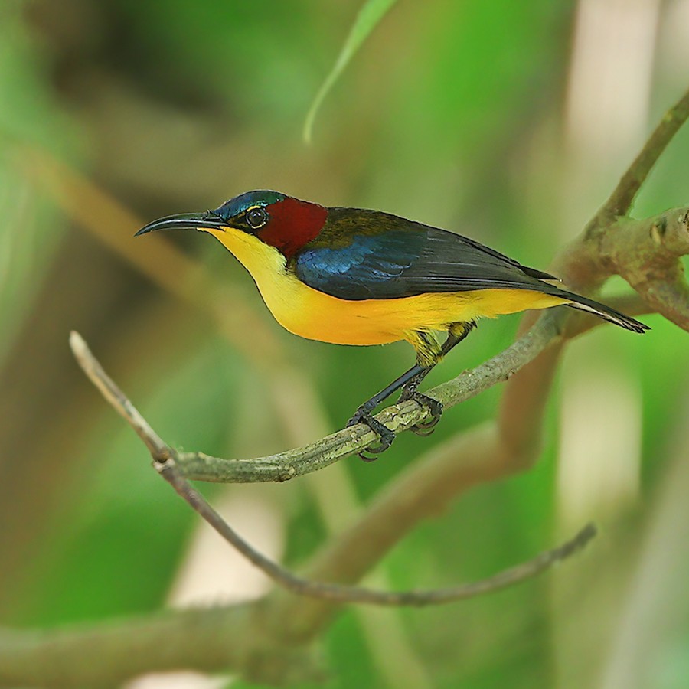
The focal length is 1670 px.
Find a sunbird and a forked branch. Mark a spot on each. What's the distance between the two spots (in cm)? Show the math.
Sunbird: pixel (374, 282), depth ~ 32.5 cm
Forked branch: pixel (268, 564), depth ~ 34.3 cm
Offset across the image ~ 6.1 cm
Depth offset = 34.3 - 32.5 = 1.8 cm
Total distance = sqrt(offset across the image**2 + depth offset**2) = sqrt(6.1**2 + 1.8**2) = 6.4 cm
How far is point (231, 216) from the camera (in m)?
0.346
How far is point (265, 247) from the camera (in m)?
0.343
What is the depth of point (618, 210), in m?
0.305
